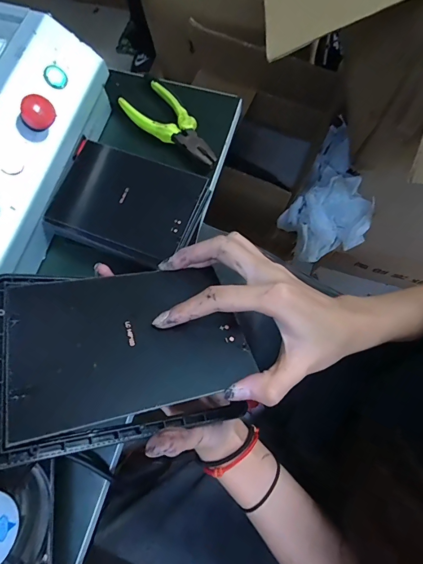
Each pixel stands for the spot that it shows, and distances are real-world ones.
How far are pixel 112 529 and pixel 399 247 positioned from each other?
2.497ft

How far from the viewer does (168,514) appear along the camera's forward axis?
0.425m

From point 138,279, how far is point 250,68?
2.262ft

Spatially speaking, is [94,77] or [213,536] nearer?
[94,77]

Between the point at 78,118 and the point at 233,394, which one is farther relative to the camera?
the point at 78,118

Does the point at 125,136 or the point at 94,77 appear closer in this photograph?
the point at 94,77

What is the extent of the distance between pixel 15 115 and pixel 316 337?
1.062 feet

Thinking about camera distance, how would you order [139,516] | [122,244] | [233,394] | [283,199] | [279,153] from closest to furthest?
[233,394]
[122,244]
[139,516]
[283,199]
[279,153]

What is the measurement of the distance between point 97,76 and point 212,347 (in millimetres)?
318

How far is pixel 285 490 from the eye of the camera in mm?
312

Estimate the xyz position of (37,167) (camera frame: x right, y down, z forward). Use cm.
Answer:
(-16.2, -10.7, 32.6)

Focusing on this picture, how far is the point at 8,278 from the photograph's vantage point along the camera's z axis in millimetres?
232

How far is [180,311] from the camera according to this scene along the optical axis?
22.9cm

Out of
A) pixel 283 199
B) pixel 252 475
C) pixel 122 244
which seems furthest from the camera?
pixel 283 199

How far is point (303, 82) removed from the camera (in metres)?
0.735

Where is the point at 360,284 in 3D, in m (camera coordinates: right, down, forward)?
(0.497, 0.008, 1.160)

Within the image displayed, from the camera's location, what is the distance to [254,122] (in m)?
0.955

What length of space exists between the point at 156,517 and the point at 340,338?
1.124 feet

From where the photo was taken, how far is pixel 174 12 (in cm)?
84.5

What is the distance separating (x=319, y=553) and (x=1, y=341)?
0.986 feet

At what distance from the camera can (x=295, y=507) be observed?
30.7cm

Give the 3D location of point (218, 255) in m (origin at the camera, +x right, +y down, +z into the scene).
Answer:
(0.005, -0.020, 0.262)

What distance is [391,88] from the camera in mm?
450
